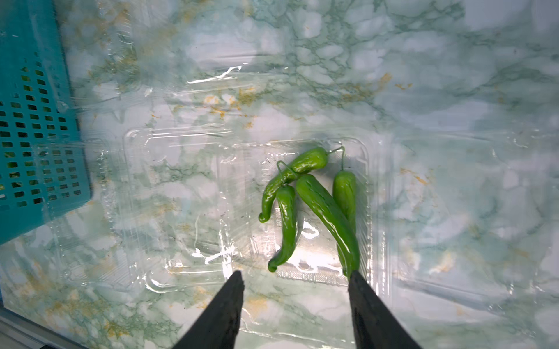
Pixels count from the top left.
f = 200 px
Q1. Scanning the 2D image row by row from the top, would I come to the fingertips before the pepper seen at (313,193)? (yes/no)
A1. no

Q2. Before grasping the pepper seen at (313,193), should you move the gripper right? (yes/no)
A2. yes

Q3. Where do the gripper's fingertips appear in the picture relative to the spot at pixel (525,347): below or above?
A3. above

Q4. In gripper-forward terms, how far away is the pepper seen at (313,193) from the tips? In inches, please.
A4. roughly 3.2 inches

